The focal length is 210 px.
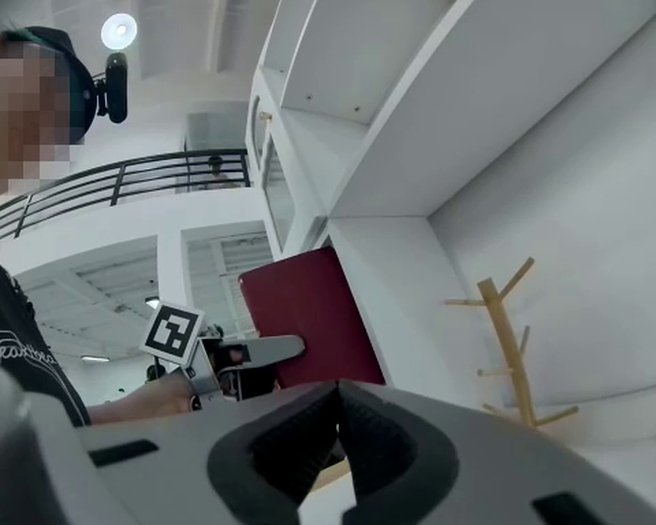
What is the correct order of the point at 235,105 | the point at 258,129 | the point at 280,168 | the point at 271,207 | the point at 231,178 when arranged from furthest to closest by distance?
the point at 235,105 → the point at 231,178 → the point at 258,129 → the point at 271,207 → the point at 280,168

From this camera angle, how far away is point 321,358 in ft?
0.804

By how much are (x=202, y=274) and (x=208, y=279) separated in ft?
0.480

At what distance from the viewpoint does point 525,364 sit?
237mm

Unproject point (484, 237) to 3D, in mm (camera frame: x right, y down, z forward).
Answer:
(271, -49, 305)

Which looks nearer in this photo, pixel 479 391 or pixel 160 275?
pixel 479 391

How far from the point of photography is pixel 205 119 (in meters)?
2.973

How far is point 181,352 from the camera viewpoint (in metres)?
0.181

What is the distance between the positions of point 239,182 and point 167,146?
1.567m

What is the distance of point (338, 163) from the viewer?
0.363 meters

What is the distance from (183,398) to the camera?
178mm

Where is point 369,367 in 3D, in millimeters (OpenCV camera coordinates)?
(55, 140, 251)

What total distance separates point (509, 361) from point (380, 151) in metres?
0.299

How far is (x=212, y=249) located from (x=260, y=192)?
193.5 centimetres

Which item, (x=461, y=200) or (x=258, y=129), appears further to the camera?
(x=258, y=129)

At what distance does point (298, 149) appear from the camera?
13.49 inches

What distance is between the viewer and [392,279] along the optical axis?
285 millimetres

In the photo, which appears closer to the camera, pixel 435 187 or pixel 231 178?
pixel 435 187

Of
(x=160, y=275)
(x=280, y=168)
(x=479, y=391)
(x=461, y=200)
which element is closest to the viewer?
(x=479, y=391)

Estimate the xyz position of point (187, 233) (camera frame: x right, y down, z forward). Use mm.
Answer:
(-1249, -281, 1670)

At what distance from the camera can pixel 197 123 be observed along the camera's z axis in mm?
2956

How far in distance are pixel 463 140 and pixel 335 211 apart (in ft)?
0.632

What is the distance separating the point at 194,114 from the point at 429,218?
4228 millimetres
